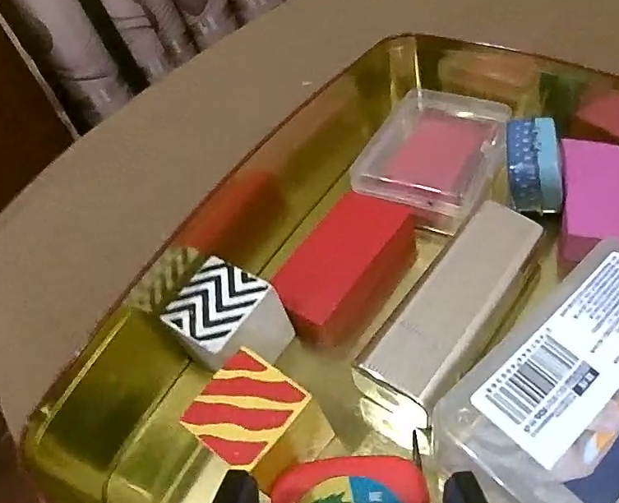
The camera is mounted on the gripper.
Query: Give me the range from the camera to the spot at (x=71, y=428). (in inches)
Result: Roughly 6.6 inches.
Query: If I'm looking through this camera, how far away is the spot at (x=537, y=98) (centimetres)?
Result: About 23.3 centimetres.
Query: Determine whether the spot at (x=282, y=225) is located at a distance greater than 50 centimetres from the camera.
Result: no
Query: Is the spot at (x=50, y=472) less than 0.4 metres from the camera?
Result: yes
